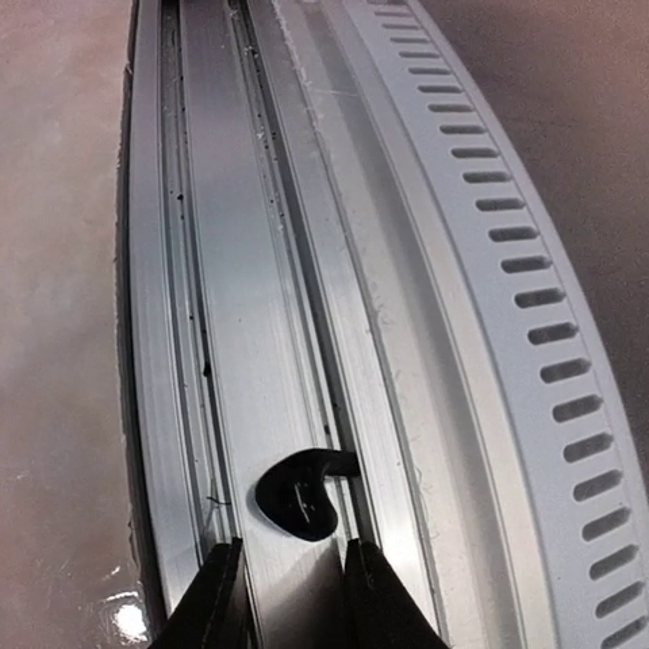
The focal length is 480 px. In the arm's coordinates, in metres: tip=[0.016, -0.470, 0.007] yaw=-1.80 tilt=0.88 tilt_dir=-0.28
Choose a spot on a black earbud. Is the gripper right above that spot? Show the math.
Black earbud: at (292, 499)
Where the gripper would land: (295, 561)
Offset right in the image ≈ 0.000 m
Offset up in the image ≈ 0.014 m
Image right, in the arm's axes = (cos(yaw), sin(yaw)) = (cos(-1.80), sin(-1.80)) = (-0.227, -0.974)
Image up, in the arm's axes = (-sin(yaw), cos(yaw)) = (0.974, -0.227)
Move = offset right × image right + offset up × image up = 0.000 × (-0.227, -0.974) + 0.014 × (0.974, -0.227) = (0.014, -0.003) m
Goal = tip + move = (0.016, -0.470) + (0.014, -0.003) = (0.030, -0.473) m
Distance to move = √(0.014² + (-0.003)²) = 0.014 m
Lined up (within 0.02 m)? 0.014 < 0.02, so yes
